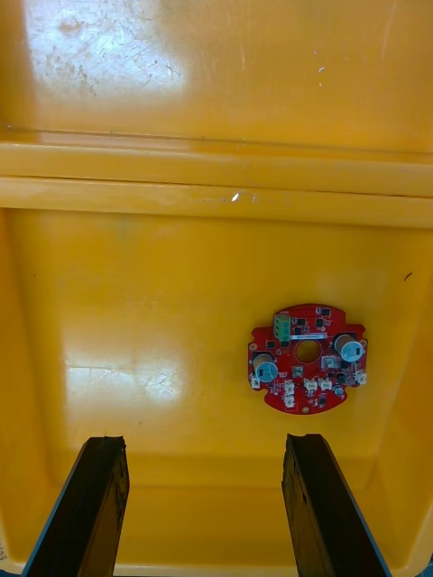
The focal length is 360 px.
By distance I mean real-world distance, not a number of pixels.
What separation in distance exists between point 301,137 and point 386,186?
7.3cm

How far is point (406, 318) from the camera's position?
267 mm

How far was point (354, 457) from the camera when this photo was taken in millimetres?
319

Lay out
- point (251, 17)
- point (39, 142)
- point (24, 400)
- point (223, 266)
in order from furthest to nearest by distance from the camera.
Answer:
point (24, 400), point (223, 266), point (251, 17), point (39, 142)

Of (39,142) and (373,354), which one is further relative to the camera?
(373,354)

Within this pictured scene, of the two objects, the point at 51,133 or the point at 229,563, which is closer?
the point at 51,133

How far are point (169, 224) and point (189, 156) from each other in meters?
0.079

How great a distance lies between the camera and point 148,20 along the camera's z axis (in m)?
0.196

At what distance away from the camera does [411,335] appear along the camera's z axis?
27.3 centimetres

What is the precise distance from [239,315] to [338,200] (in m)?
0.120

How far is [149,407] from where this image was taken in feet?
0.964

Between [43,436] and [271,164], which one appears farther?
[43,436]

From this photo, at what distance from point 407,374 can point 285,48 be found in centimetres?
25.2

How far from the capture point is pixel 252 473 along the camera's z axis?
1.062 ft

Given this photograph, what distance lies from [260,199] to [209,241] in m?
0.077

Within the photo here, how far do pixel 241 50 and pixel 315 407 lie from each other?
254mm

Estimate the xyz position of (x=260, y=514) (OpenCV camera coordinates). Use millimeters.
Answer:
(47, 211, 316)

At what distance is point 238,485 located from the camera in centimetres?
32.9

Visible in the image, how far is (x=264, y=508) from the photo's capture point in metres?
0.320

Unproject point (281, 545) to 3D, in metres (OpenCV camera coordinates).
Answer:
(0.062, 0.224, 0.295)

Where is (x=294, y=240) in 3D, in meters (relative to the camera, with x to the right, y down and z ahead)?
(0.059, -0.027, 0.243)

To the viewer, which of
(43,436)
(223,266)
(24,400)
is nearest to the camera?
(223,266)

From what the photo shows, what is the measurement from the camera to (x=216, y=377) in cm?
28.4
